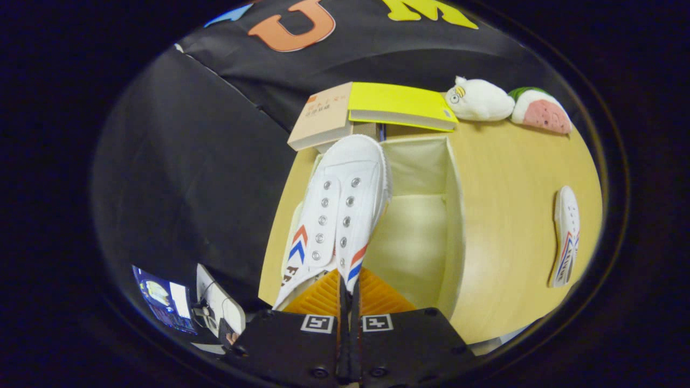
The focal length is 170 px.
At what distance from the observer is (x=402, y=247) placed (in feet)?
0.976

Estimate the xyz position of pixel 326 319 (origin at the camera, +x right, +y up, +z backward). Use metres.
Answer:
(-0.011, -0.065, -0.061)

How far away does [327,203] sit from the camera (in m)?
0.139

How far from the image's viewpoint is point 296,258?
13.5cm

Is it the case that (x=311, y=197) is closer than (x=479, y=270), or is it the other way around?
(x=311, y=197)

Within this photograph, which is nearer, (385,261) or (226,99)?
(385,261)

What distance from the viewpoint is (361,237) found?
11.6 cm

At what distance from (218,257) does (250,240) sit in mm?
219

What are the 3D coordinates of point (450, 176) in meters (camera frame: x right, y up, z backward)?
(0.132, 0.033, -0.200)

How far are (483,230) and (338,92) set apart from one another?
21.25 inches

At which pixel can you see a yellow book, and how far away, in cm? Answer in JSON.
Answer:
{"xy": [399, 102], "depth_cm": 34.0}

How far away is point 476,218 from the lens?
0.262m

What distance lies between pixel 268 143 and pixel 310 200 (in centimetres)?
75.9

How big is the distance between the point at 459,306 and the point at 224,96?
1.064 m

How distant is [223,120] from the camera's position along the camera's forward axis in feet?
1.679

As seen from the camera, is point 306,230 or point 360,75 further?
point 360,75

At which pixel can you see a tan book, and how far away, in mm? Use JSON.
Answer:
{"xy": [323, 116], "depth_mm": 385}

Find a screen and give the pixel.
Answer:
(161, 304)

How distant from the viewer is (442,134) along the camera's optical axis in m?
0.371

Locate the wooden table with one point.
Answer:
(512, 178)

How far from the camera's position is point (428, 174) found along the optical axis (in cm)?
25.6

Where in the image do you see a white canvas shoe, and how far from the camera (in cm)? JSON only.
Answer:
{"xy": [337, 215], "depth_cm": 13.1}

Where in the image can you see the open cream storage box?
(453, 215)
